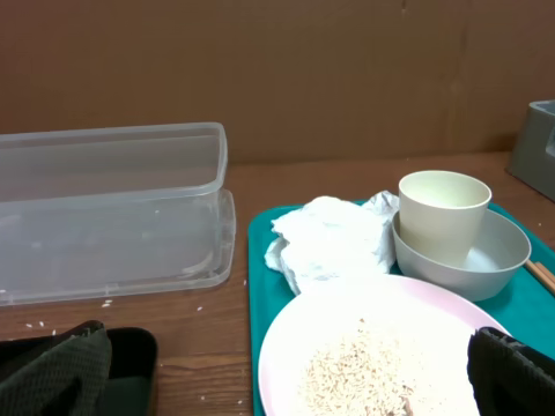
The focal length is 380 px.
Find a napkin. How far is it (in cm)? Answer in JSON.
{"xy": [332, 244], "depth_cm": 36.0}
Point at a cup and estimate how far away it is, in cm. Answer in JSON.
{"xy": [445, 197], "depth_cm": 35.6}
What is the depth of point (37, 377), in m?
0.069
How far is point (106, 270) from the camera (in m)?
0.353
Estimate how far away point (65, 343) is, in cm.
7.8
